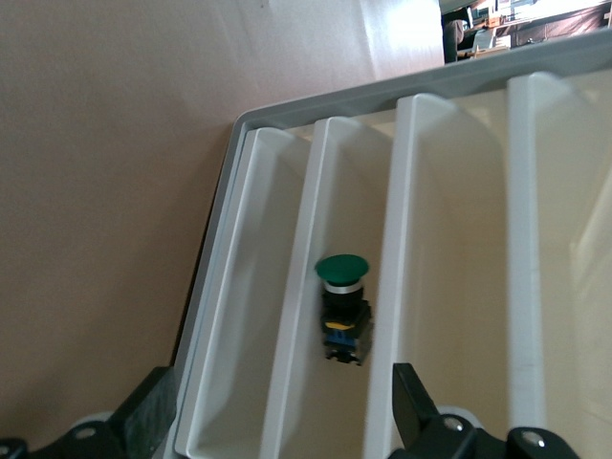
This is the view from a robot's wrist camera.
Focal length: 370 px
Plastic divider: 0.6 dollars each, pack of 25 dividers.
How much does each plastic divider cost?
Each plastic divider costs 0.6 dollars.
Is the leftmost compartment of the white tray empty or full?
The leftmost compartment looks empty.
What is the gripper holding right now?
The gripper isn't holding anything; its fingers are apart with nothing between them but the view of the tray.
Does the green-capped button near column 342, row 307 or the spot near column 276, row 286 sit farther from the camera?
spot near column 276, row 286
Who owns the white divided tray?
The photo can't tell.
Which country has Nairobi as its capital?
Kenya
